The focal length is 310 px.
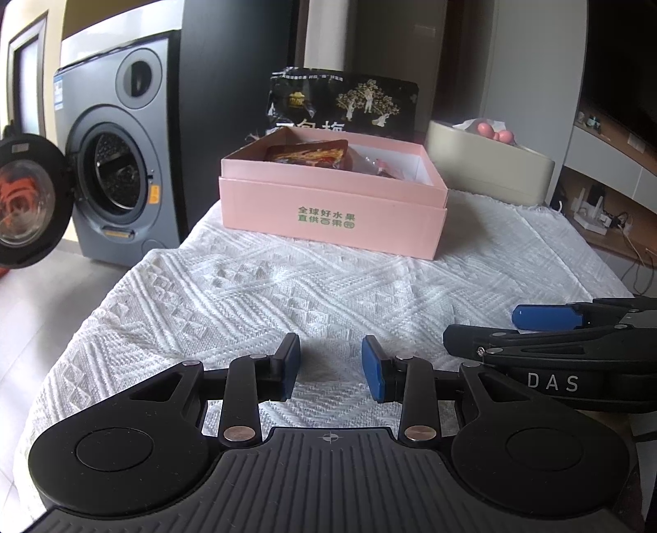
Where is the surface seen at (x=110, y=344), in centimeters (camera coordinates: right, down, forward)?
(-12.6, 4.3, 14.1)

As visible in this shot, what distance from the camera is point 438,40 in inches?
30.12

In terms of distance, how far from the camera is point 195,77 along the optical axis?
64.4cm

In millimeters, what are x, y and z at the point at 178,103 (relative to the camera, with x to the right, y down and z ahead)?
(-419, -466, 688)

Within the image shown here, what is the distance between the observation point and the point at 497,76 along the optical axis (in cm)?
86.2

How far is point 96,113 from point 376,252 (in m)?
1.018

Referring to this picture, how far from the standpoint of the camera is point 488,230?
13.45 inches

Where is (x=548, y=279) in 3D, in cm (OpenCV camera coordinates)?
(23.0, 0.9, 26.2)

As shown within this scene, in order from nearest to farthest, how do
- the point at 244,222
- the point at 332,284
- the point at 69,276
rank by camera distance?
the point at 332,284, the point at 244,222, the point at 69,276

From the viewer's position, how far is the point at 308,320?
184 mm

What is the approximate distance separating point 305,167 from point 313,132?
0.636ft

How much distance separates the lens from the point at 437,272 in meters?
0.250

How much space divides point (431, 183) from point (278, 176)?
158 mm

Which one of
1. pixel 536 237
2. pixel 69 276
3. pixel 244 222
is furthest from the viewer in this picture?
pixel 69 276

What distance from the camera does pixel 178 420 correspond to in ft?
0.197

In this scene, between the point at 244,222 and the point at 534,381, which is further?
the point at 244,222

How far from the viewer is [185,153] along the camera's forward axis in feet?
2.537

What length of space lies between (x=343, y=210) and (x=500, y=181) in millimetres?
335

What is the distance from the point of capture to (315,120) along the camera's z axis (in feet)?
1.464

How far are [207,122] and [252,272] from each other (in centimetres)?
70.0

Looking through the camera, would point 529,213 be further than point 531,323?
Yes

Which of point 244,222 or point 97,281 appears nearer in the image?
point 244,222

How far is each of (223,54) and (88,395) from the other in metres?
0.799
